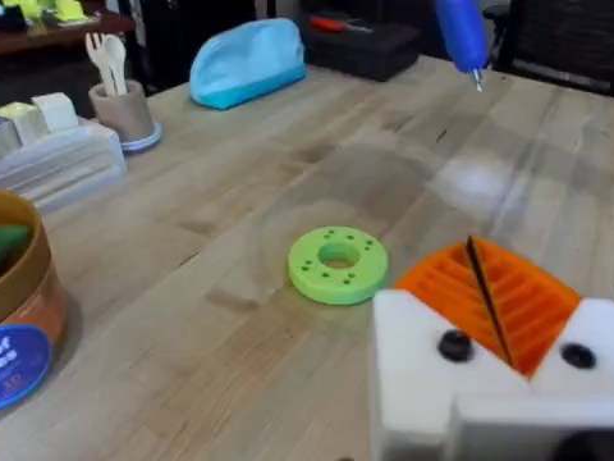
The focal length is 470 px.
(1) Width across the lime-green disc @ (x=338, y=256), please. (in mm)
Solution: ~85 mm.
